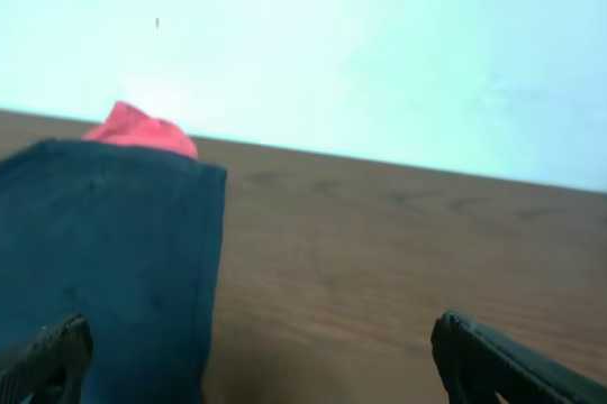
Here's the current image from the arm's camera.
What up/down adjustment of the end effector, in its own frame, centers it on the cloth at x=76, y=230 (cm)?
down by 8.7 cm
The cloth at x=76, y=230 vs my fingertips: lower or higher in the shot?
higher
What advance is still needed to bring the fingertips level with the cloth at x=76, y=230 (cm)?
19.8 cm
